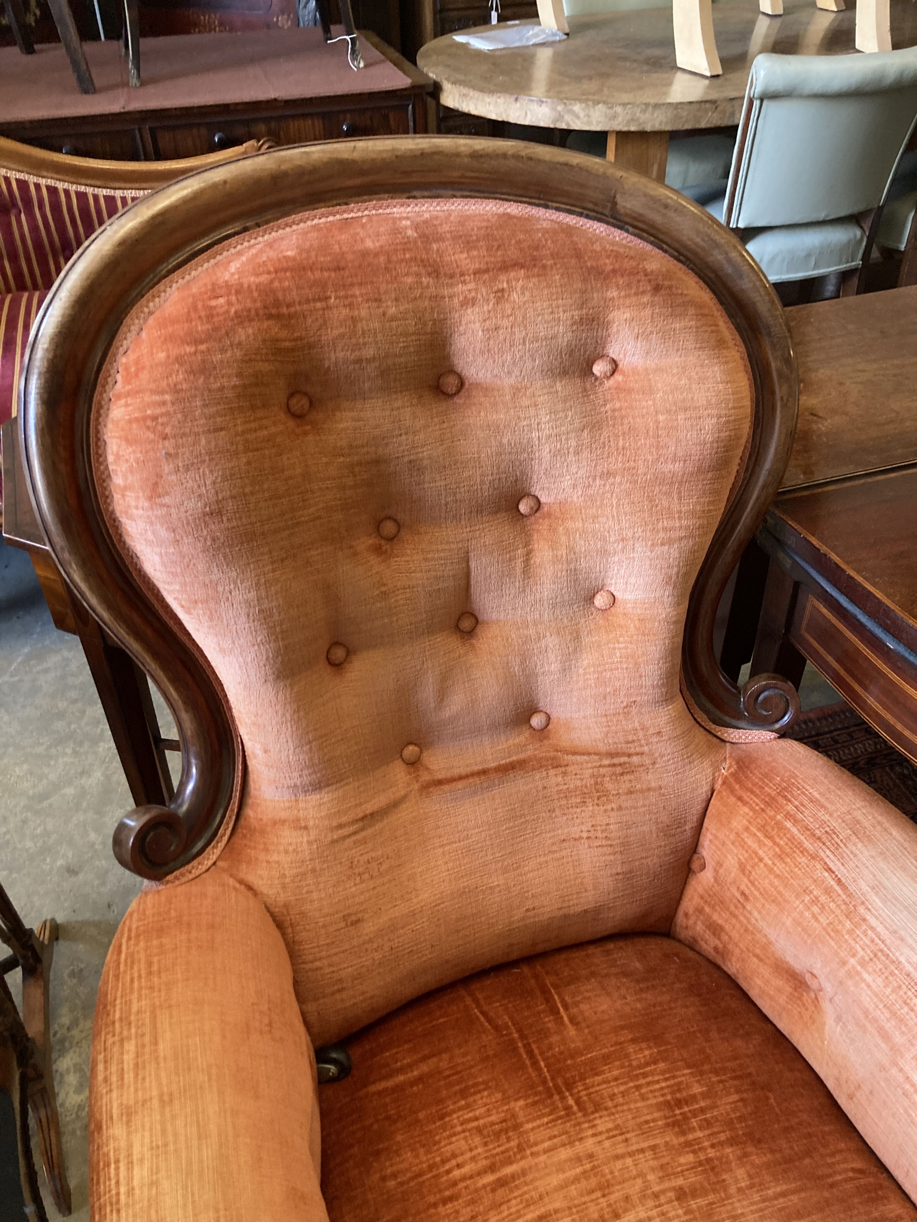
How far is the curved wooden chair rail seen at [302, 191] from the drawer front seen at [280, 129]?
Around 140.2 cm
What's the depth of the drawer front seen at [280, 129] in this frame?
Around 213.6 cm
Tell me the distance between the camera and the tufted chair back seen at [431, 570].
Around 95.4 cm
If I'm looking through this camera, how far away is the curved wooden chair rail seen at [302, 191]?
Around 85.7 cm
